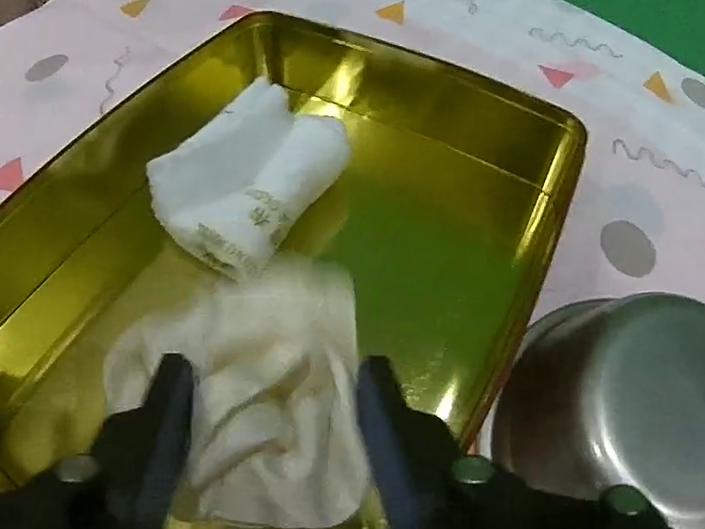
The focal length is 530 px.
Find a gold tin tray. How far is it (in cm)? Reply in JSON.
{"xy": [447, 208], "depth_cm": 22.4}
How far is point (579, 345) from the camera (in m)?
0.145
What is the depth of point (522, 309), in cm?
13.8
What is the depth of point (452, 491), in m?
0.072
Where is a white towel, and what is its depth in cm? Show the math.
Pixel: (231, 189)
Edges: (181, 245), (290, 113)
Apparent size = sqrt((290 - 181)**2 + (245 - 113)**2) = 171 px
Real size ~ 7.2 cm
Depth = focal length * real size / apparent size = 530 * 7.2 / 171 = 22.3 cm
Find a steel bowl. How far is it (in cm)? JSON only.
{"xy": [648, 391], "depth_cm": 12.4}
